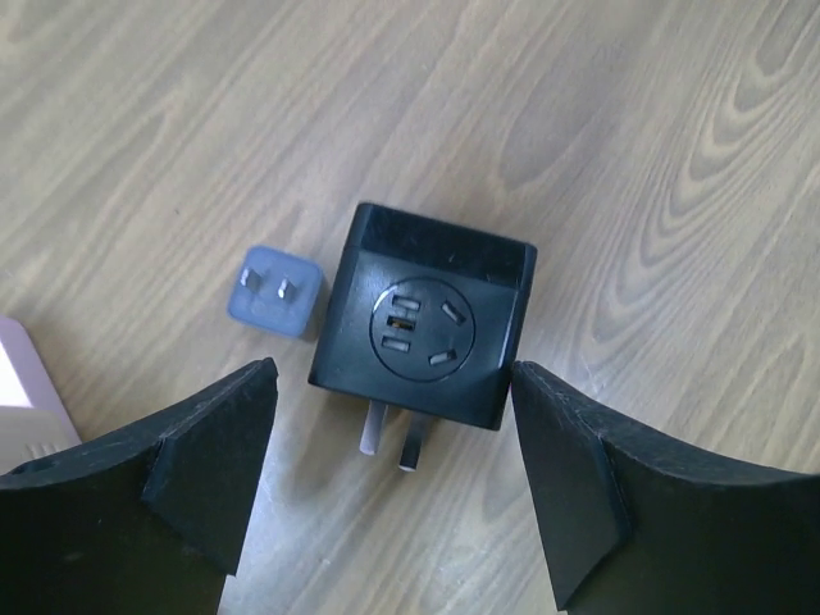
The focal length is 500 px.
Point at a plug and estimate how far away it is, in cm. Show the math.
Location: (419, 333)
Endpoints: (326, 320), (511, 367)
Size in pixels = sqrt((511 - 326)^2 + (367 - 320)^2) = 191 px
Physical size ≈ 5.6 cm
Distance = focal length * physical size / size in pixels = 500 * 5.6 / 191 = 14.7 cm
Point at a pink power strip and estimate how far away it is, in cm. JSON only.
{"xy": [39, 429], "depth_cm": 15.2}
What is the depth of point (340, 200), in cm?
21.2
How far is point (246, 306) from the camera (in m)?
0.170
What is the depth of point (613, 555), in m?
0.078
